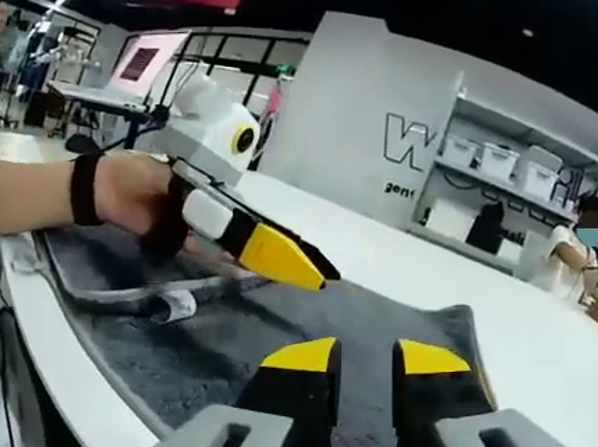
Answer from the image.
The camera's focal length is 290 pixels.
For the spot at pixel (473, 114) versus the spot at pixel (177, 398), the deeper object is the spot at pixel (473, 114).
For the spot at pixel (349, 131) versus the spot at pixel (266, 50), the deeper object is the spot at pixel (266, 50).
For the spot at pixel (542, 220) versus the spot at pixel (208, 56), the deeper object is the spot at pixel (208, 56).
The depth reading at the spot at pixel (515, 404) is 0.18 meters.
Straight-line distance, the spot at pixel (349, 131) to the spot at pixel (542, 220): 2.16 meters.
